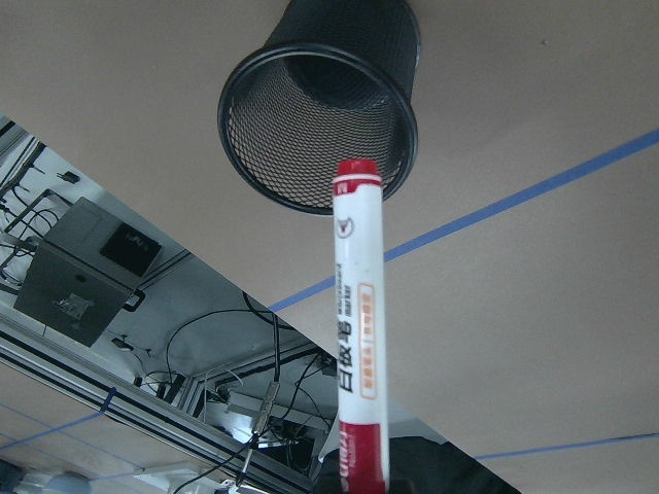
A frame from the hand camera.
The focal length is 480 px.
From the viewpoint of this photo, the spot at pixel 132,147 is 374 mm away.
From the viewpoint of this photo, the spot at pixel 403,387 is 568 mm away.
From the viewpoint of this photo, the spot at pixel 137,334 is 2168 mm away.
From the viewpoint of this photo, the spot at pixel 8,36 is 323 mm away.
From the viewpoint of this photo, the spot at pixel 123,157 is 382 mm away.
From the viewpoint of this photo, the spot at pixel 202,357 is 2210 mm away.
